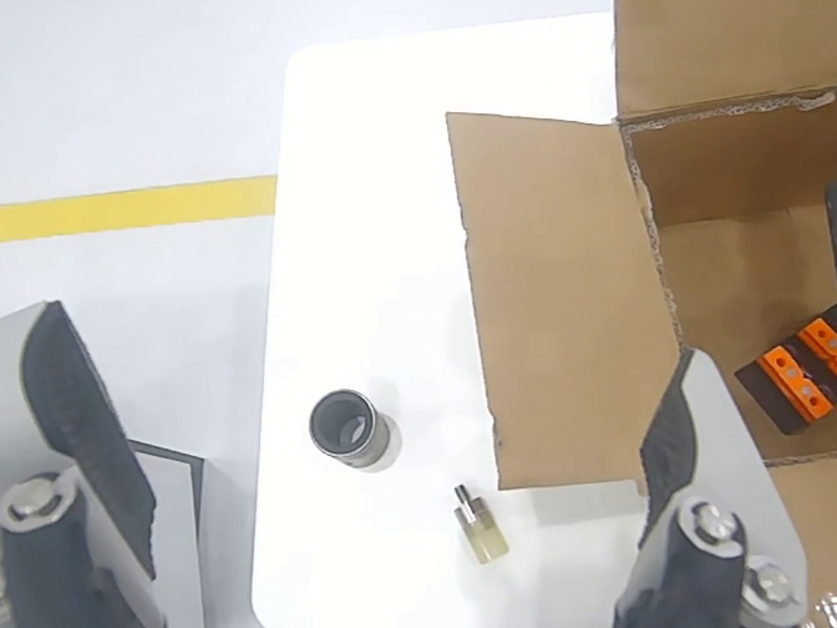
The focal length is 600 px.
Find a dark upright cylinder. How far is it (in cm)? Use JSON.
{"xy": [356, 429], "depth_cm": 45.2}
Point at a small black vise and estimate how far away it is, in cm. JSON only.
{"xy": [811, 376], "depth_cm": 43.7}
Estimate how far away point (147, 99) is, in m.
1.453
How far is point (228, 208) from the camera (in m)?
1.317
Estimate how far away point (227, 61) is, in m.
1.466
